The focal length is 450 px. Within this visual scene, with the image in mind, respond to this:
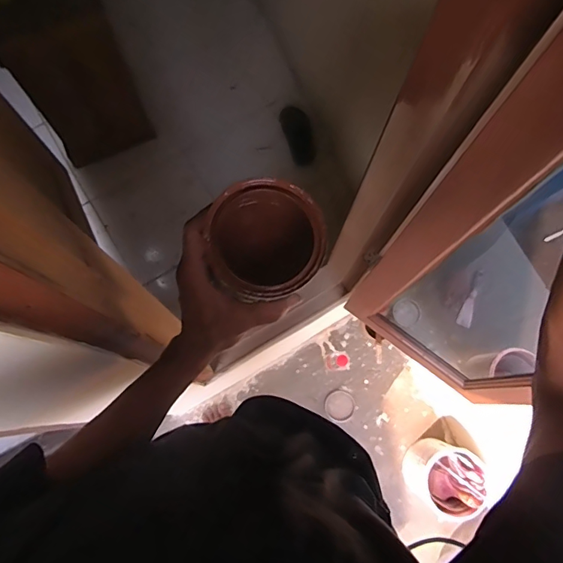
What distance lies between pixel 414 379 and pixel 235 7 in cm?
164.8

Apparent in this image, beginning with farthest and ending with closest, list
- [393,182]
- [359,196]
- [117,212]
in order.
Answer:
[117,212] → [359,196] → [393,182]

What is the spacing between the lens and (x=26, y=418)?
469 mm

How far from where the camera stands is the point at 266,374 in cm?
139.2

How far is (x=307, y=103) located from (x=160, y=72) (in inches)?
24.79

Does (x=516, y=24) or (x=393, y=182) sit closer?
(x=516, y=24)

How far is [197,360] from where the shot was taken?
0.449 metres

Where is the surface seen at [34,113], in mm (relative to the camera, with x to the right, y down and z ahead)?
(-898, -610, 1640)

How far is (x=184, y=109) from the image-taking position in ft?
5.750

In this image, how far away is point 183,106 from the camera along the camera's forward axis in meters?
1.755

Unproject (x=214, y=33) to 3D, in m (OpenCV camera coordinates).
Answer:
(-0.288, -1.058, 1.928)

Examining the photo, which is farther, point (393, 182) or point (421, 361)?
point (421, 361)

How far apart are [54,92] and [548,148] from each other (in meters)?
1.517

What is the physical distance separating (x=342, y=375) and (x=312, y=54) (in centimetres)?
123.2

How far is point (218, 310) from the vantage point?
0.428 m

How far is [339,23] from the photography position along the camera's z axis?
1.701 meters

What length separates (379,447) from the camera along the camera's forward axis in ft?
4.469

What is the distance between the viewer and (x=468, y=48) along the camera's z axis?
407 millimetres

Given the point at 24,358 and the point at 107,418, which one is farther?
the point at 107,418

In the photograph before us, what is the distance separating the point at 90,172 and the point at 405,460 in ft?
4.839

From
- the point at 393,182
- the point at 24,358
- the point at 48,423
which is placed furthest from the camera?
the point at 393,182

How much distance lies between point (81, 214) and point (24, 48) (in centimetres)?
50.7

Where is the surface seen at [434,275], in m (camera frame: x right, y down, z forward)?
(0.494, -0.018, 1.458)
